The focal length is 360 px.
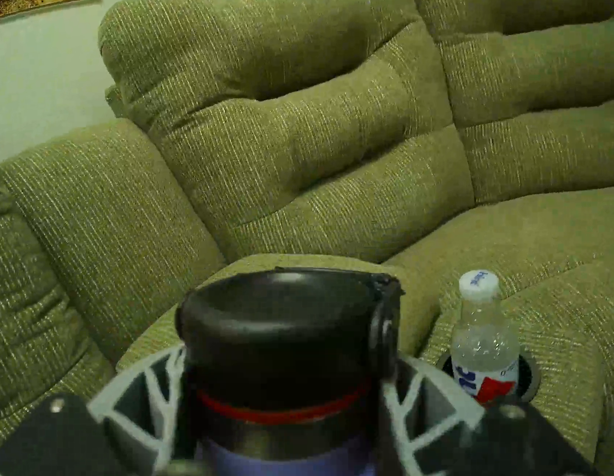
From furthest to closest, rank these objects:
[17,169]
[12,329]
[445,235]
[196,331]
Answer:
[445,235] → [17,169] → [12,329] → [196,331]

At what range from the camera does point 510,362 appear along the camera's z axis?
0.326 metres

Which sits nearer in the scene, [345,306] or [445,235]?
[345,306]

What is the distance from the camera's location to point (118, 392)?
82mm

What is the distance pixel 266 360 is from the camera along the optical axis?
3.30 inches

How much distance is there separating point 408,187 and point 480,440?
75.6 centimetres

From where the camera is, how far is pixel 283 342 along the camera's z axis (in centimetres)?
8.4

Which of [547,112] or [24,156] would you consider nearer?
[24,156]

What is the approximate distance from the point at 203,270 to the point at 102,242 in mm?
190

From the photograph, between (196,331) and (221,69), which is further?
(221,69)

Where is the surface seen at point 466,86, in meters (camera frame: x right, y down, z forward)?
(0.389, -0.367, 0.837)

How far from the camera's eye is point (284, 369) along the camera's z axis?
85mm

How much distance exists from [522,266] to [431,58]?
0.530 meters

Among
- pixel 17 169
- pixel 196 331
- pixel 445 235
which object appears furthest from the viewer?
pixel 445 235

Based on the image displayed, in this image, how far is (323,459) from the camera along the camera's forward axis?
9.0 centimetres

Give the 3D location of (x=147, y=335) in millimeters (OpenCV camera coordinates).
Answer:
(-227, 140, 479)

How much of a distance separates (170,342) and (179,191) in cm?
34.5

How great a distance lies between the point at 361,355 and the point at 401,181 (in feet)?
2.395

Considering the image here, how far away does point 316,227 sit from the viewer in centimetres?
71.0

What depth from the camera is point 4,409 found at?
34.8 centimetres

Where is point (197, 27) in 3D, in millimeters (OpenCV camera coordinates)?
(-193, -380, 599)

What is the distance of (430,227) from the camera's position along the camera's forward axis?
0.822 m

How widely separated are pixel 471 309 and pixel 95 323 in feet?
1.772
